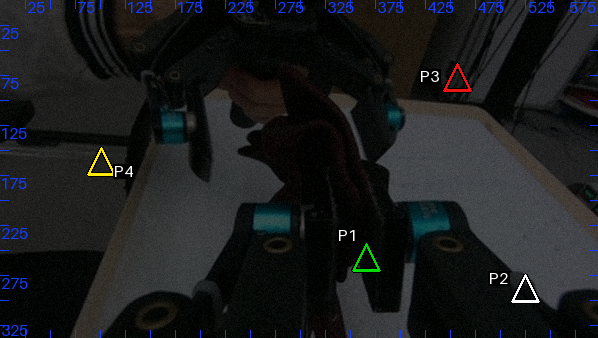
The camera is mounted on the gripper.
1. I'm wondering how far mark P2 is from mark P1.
0.037 m
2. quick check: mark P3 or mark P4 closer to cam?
mark P4
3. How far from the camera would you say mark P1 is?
0.090 m
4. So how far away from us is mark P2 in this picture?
0.061 m
